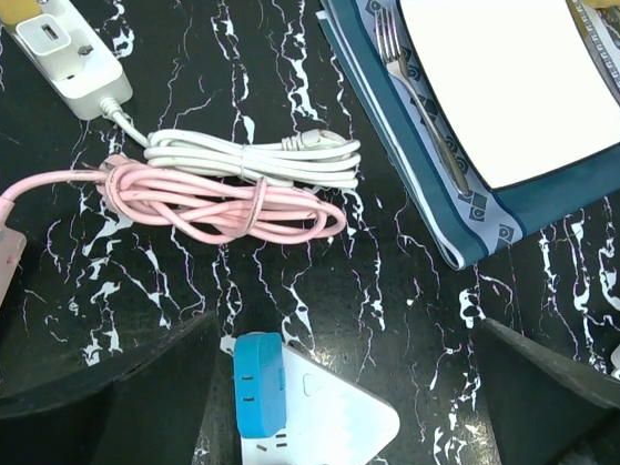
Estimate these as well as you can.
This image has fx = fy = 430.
(1) What's nearer the fingertips, the socket located at <58, 39> or the blue plug located at <260, 380>? Answer in a sentence.
Solution: The blue plug sits closer.
